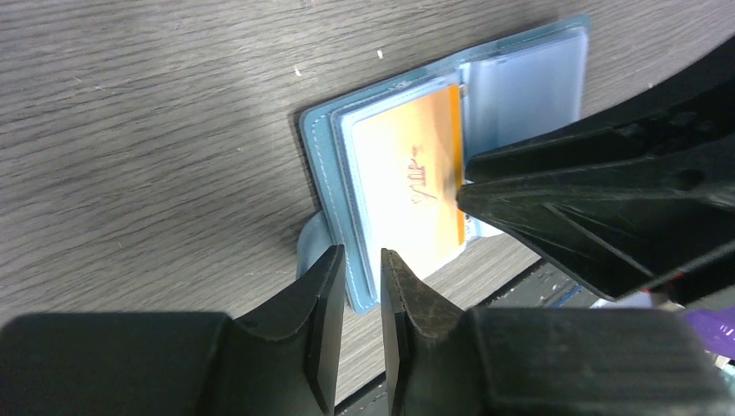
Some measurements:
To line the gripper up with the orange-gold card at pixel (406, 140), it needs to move 1.9 centimeters to the right.
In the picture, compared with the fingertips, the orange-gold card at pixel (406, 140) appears higher.
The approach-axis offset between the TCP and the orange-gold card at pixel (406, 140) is 3.7 centimeters.
